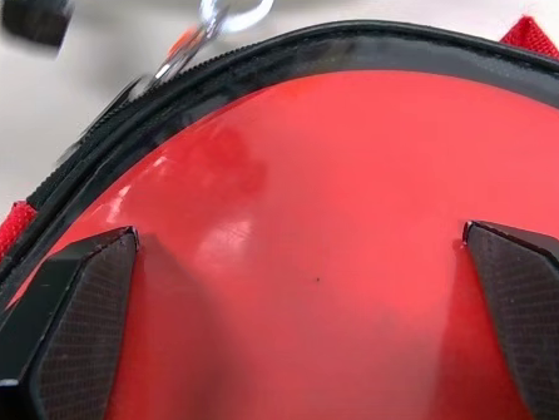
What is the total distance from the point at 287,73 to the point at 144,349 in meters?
0.074

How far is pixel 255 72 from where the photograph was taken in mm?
124

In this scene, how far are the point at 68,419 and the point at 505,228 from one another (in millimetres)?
80

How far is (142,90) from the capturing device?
141 millimetres

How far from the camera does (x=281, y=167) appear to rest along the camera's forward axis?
11.1 cm

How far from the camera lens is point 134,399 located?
3.38 inches

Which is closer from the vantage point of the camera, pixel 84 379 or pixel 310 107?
pixel 84 379

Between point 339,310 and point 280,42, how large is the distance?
71 mm

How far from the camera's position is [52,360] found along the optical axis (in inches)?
2.40

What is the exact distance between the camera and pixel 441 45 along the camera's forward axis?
13.5 centimetres

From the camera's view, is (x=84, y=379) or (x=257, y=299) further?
(x=257, y=299)

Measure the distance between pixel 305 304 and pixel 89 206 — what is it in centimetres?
5.0

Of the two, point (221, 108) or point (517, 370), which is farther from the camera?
point (221, 108)

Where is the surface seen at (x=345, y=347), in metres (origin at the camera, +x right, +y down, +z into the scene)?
(0.012, 0.025, 0.093)

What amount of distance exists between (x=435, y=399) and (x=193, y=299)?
4.8 cm

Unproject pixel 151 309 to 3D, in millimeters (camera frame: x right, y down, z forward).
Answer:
(-25, 19, 94)

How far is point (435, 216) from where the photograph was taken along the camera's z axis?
0.108 m

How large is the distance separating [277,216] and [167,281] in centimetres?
2.7

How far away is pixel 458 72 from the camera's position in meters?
0.131

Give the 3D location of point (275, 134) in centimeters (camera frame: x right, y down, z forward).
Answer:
(-0.1, -1.7, 11.4)

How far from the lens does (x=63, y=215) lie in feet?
0.336
